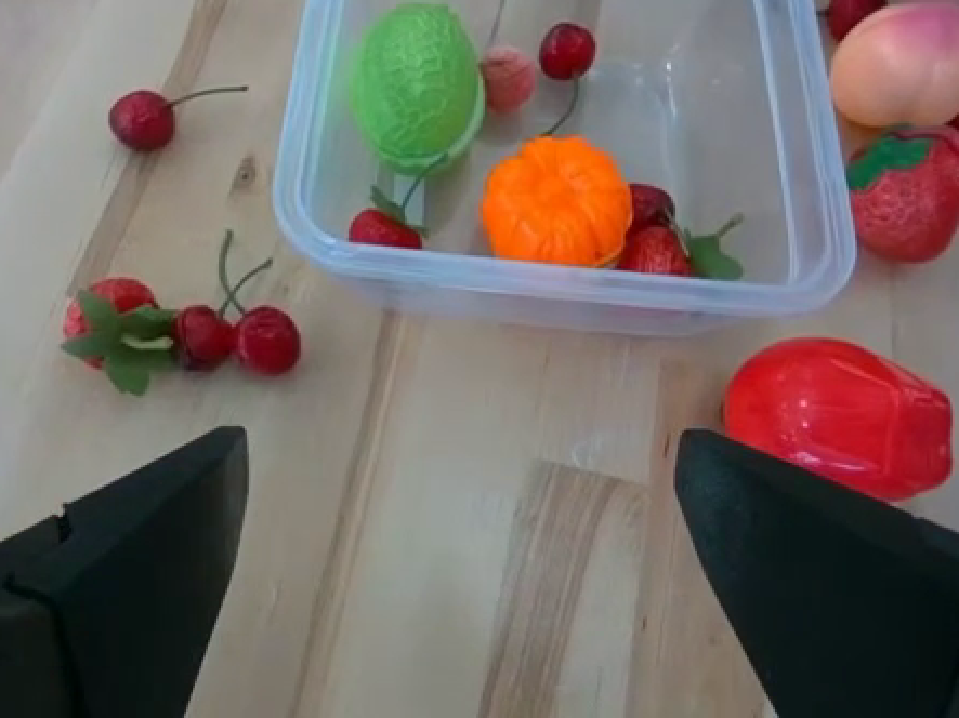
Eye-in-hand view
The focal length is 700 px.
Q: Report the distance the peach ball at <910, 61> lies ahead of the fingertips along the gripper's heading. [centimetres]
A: 19.3 cm
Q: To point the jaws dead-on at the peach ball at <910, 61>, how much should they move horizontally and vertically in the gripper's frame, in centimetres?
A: Right: 18.6 cm; up: 6.4 cm
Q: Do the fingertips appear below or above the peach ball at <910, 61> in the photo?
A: Below
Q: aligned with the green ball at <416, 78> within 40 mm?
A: No
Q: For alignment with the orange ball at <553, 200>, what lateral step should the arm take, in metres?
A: Right: 0.040 m
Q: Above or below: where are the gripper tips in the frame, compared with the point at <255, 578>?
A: Above
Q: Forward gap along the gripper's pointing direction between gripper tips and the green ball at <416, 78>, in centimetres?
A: 15.9 cm
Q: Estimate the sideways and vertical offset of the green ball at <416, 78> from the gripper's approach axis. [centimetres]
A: Left: 0.6 cm; up: 5.6 cm
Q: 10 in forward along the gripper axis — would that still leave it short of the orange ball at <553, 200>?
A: No
